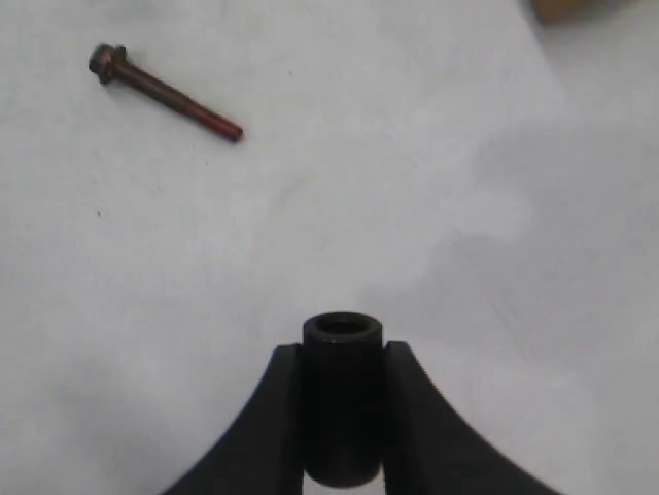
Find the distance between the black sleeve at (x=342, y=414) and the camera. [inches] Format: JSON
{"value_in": 4.1}

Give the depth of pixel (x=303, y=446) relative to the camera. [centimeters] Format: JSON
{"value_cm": 7.9}

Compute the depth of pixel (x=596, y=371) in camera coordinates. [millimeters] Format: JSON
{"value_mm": 295}

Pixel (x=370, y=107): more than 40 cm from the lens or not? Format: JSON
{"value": false}

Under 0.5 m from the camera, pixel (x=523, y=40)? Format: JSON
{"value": true}

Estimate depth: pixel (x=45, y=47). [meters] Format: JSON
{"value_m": 0.239}

